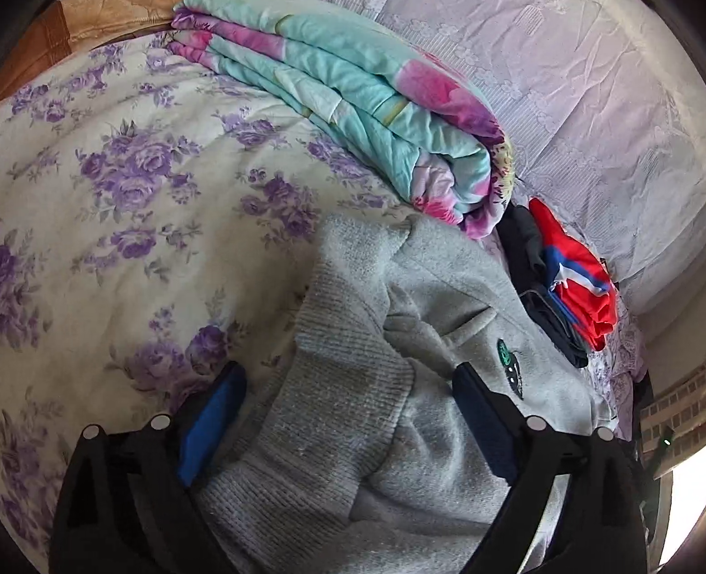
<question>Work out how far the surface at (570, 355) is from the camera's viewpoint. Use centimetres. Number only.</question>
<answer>33.4</answer>
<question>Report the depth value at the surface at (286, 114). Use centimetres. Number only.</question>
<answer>19.8</answer>
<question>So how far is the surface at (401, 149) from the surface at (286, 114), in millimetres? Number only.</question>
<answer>102</answer>
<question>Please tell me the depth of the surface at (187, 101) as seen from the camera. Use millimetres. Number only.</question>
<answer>140</answer>
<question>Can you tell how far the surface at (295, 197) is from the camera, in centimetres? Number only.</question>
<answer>15.5</answer>
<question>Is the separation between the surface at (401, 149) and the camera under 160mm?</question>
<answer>no</answer>
